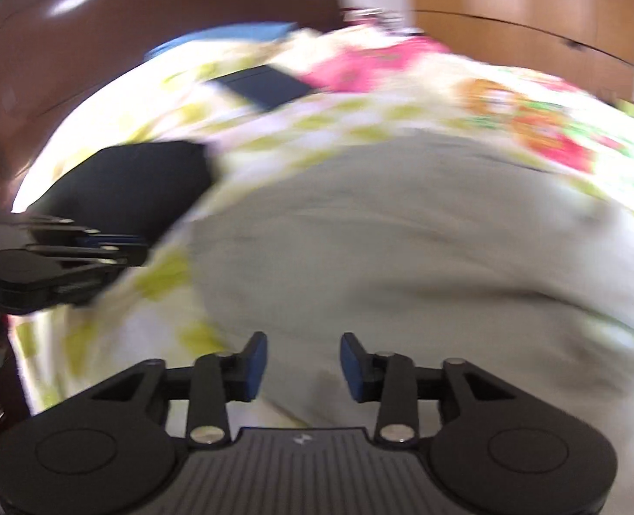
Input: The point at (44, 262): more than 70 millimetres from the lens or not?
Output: yes
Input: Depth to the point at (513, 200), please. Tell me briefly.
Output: 276 millimetres.
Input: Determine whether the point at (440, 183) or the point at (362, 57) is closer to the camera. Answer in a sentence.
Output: That would be the point at (440, 183).
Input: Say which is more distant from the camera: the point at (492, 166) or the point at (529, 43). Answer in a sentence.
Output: The point at (529, 43) lies farther out.
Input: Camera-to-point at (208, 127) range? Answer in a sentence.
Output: That's 473 millimetres.
